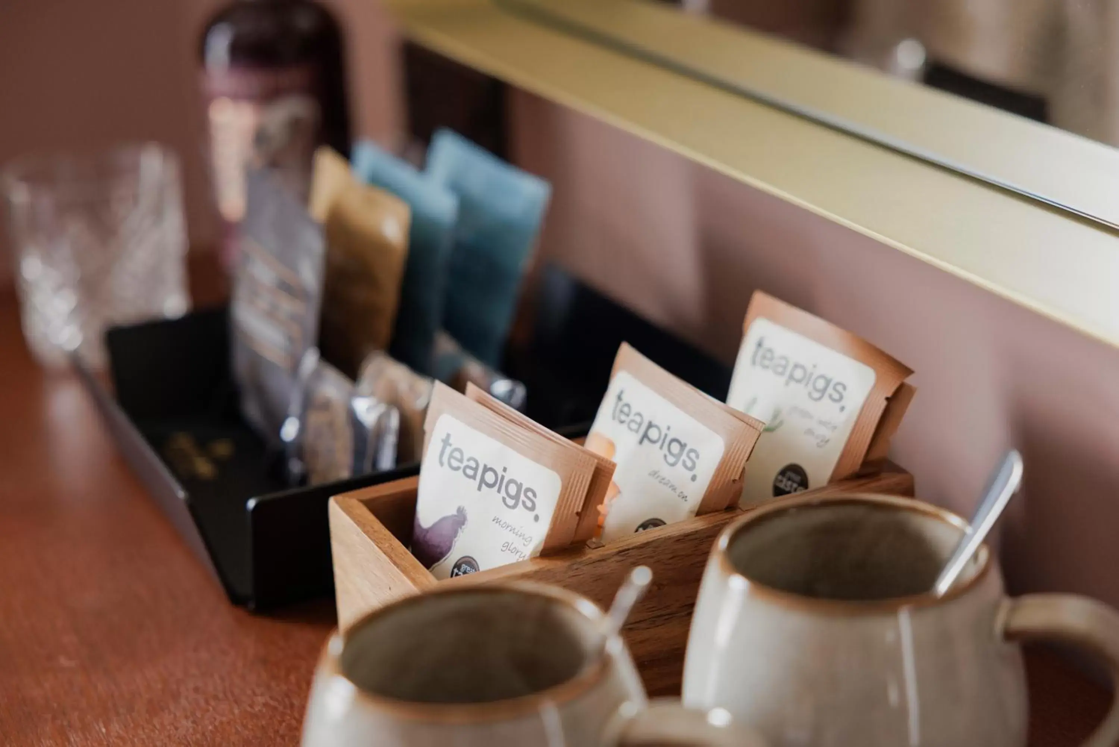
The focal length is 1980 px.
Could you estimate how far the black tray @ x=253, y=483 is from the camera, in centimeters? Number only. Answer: 101.7
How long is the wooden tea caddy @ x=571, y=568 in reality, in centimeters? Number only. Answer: 23.5
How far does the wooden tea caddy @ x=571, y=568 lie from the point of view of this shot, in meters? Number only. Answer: 0.778
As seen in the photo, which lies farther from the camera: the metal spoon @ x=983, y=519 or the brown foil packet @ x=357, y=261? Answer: brown foil packet
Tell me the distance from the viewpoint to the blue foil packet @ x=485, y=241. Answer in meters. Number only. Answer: 1.033
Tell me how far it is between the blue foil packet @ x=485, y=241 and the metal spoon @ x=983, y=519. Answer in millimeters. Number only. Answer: 407
